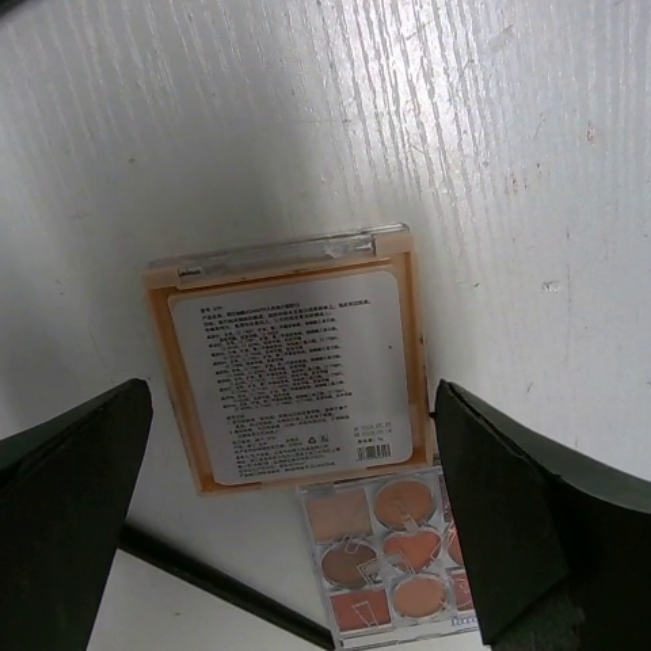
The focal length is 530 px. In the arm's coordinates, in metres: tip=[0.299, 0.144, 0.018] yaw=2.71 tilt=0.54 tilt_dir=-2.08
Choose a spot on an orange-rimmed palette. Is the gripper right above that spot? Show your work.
Orange-rimmed palette: at (290, 360)
Spot straight below the gripper: (291, 392)
Gap right in the image: about 0.000 m
Gap up in the image: about 0.010 m
Image right, in the arm's axes = (cos(yaw), sin(yaw)) = (cos(2.71), sin(2.71)) = (-0.908, 0.418)
Image up, in the arm's axes = (-sin(yaw), cos(yaw)) = (-0.418, -0.908)
Move = gap right * image right + gap up * image up = 0.000 * (-0.908, 0.418) + 0.010 * (-0.418, -0.908) = (-0.004, -0.009) m
Target = tip + move = (0.299, 0.144) + (-0.004, -0.009) = (0.295, 0.135) m
Distance to move = sqrt((-0.004)^2 + (-0.009)^2) = 0.010 m
Lined up (within 0.02 m)? 0.010 < 0.02, so yes
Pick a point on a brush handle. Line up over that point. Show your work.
Brush handle: at (219, 583)
Spot straight below the gripper: (291, 392)
Gap right in the image: about -0.026 m
Gap up in the image: about -0.080 m
Image right, in the arm's axes = (cos(yaw), sin(yaw)) = (cos(2.71), sin(2.71)) = (-0.908, 0.418)
Image up, in the arm's axes = (-sin(yaw), cos(yaw)) = (-0.418, -0.908)
Move = gap right * image right + gap up * image up = -0.026 * (-0.908, 0.418) + (-0.080) * (-0.418, -0.908) = (0.057, 0.062) m
Target = tip + move = (0.299, 0.144) + (0.057, 0.062) = (0.356, 0.206) m
Distance to move = sqrt(0.057^2 + 0.062^2) = 0.084 m
Already lined up (within 0.02 m)? 0.084 >= 0.02, so no
